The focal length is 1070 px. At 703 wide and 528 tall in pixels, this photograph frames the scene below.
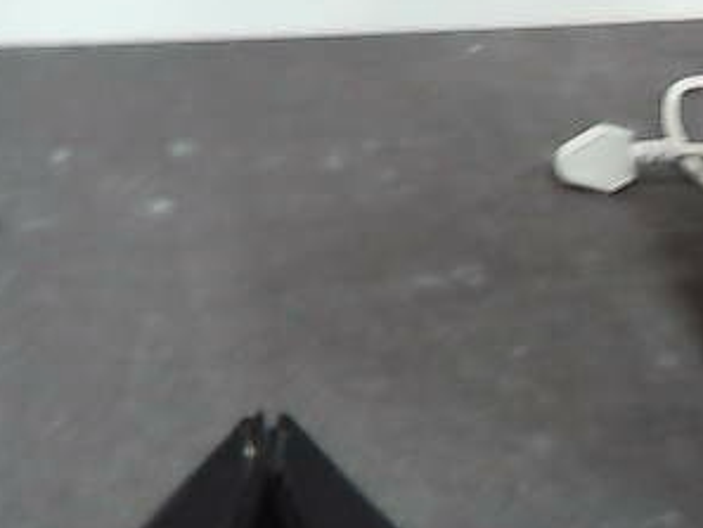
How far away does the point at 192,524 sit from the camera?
0.330ft

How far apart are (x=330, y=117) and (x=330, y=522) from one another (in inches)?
20.31

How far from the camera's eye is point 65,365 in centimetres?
38.0

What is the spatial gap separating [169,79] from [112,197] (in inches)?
6.76

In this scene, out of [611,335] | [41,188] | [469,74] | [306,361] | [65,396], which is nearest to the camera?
[65,396]

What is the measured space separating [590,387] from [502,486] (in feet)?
0.22

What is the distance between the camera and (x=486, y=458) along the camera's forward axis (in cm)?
35.1

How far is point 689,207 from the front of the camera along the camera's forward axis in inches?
20.64

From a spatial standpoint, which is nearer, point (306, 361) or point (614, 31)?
point (306, 361)

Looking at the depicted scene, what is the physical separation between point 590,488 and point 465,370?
0.07m

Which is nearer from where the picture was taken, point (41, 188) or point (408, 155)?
point (41, 188)

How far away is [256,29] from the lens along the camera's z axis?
2.416 feet

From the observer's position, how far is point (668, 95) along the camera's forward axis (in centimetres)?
64.2

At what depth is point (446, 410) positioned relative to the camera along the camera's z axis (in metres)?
0.37

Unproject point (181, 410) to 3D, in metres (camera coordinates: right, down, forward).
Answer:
(-0.058, 0.050, 0.362)

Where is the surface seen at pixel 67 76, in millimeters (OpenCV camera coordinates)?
(-174, -115, 644)

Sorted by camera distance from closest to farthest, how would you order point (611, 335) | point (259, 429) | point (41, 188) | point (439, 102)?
point (259, 429) → point (611, 335) → point (41, 188) → point (439, 102)

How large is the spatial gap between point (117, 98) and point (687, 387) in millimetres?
369

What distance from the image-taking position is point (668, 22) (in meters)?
0.79

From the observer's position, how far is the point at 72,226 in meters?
0.47

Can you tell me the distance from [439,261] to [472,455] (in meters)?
0.13

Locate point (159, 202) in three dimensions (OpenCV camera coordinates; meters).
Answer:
(-0.091, -0.029, 0.501)

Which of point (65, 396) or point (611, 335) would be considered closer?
point (65, 396)
